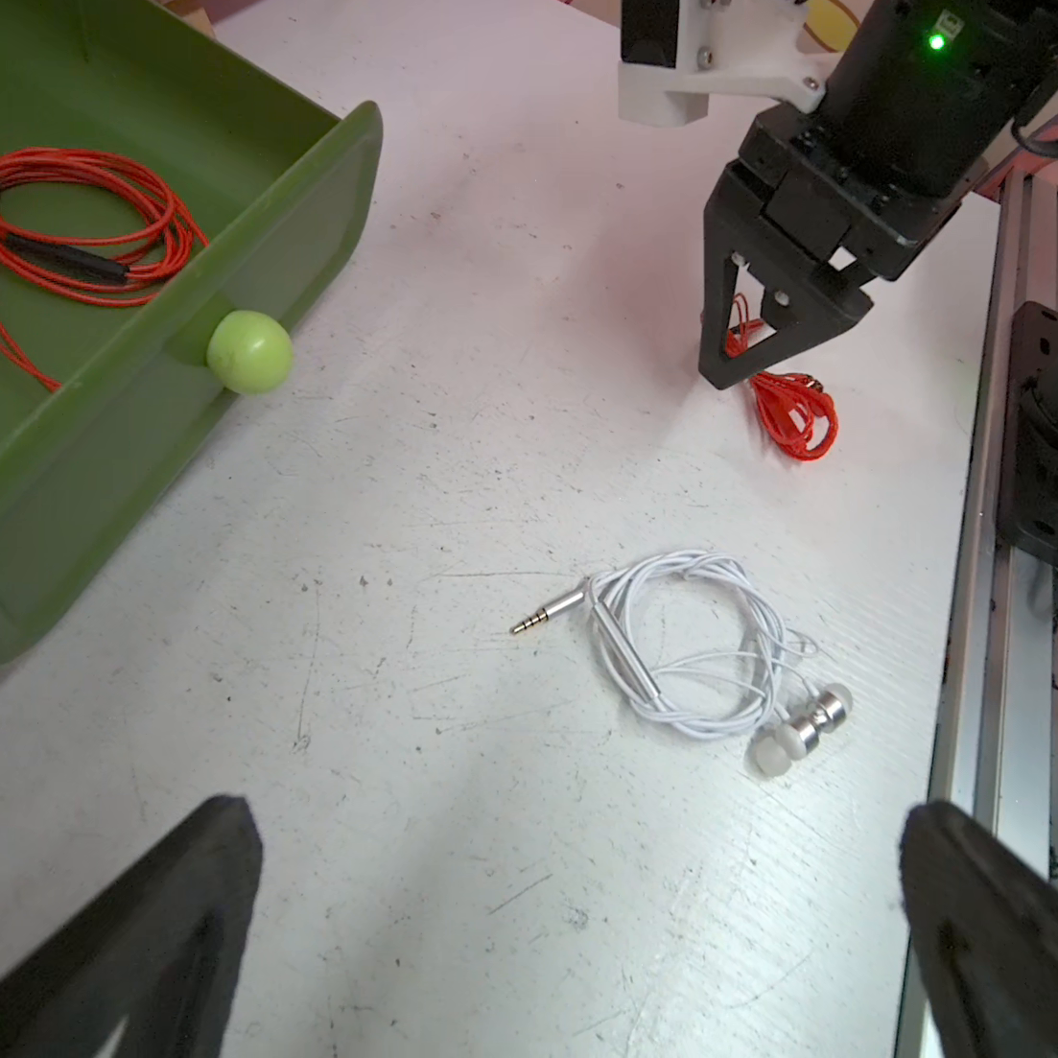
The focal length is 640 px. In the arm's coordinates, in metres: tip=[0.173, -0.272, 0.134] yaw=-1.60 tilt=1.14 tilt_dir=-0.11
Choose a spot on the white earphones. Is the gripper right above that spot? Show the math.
White earphones: pixel (695, 643)
Where the gripper would land: (518, 925)
Gap right in the image ≈ 0.062 m
Gap up in the image ≈ 0.088 m
Image right, in the arm's axes = (cos(yaw), sin(yaw)) = (cos(-1.60), sin(-1.60)) = (-0.029, -1.000)
Image up, in the arm's axes = (-sin(yaw), cos(yaw)) = (1.000, -0.029)
Move = gap right × image right + gap up × image up = 0.062 × (-0.029, -1.000) + 0.088 × (1.000, -0.029) = (0.086, -0.065) m
Goal = tip + move = (0.173, -0.272) + (0.086, -0.065) = (0.259, -0.337) m
Length of the move = √(0.086² + (-0.065)²) = 0.108 m
Lined up (within 0.02 m)? 0.108 ≥ 0.02, so no
